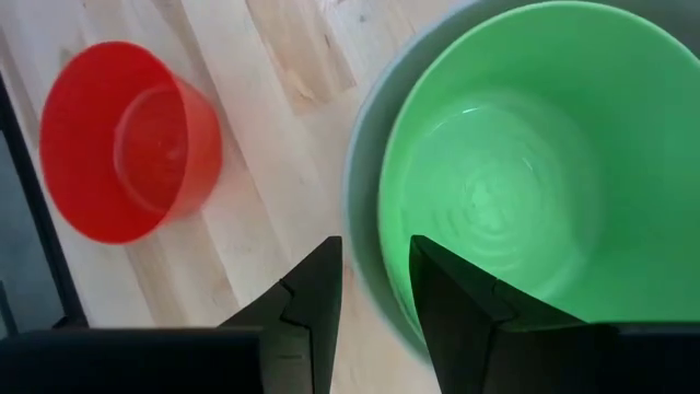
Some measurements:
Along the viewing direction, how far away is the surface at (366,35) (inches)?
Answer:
8 in
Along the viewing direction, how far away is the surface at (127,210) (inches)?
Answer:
10 in
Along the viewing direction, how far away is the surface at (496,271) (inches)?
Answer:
6 in
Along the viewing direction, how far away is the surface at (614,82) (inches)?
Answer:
4 in
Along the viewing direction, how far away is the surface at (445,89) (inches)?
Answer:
5 in
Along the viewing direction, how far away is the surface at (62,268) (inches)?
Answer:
11 in
